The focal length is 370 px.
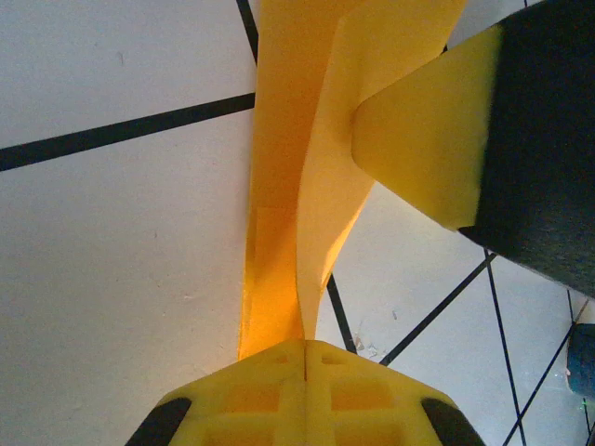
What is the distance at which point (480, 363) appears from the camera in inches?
7.06

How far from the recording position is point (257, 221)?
0.10 m

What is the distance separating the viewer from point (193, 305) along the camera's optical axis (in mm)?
91

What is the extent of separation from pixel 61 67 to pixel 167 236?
0.134 ft

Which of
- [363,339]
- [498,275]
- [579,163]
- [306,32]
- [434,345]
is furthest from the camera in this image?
[498,275]

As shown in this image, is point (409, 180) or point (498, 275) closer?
point (409, 180)

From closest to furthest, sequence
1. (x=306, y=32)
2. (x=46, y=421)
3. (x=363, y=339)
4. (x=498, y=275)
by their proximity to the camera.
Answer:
(x=46, y=421) < (x=306, y=32) < (x=363, y=339) < (x=498, y=275)

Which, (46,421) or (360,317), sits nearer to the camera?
(46,421)

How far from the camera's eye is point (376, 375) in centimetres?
7.2

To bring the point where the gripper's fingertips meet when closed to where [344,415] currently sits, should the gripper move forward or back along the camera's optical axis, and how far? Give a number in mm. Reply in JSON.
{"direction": "back", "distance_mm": 34}

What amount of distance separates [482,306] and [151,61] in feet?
0.58

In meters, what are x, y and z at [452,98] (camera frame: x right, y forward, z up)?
(0.027, 0.064, 0.022)

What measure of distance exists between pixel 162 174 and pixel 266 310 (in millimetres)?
45

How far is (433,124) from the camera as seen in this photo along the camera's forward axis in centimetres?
6.8

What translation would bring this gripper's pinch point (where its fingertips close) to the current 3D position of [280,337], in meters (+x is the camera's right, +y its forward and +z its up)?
(-0.006, 0.010, 0.003)

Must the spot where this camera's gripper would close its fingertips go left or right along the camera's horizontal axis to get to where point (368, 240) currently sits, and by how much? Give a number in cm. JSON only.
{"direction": "right", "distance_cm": 2.4}

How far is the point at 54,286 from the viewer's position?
0.07 meters

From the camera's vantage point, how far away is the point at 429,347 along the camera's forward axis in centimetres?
15.3

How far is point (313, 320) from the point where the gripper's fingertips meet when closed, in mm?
19

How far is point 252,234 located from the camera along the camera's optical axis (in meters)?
0.10

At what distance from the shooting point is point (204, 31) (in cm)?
9.2

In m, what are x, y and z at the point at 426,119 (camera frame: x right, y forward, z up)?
(0.025, 0.070, 0.020)

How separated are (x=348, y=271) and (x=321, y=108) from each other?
0.05 m

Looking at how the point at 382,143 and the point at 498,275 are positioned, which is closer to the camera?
the point at 382,143

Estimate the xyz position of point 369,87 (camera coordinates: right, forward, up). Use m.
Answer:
(0.022, 0.109, 0.041)

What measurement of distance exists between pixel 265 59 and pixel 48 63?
53 millimetres
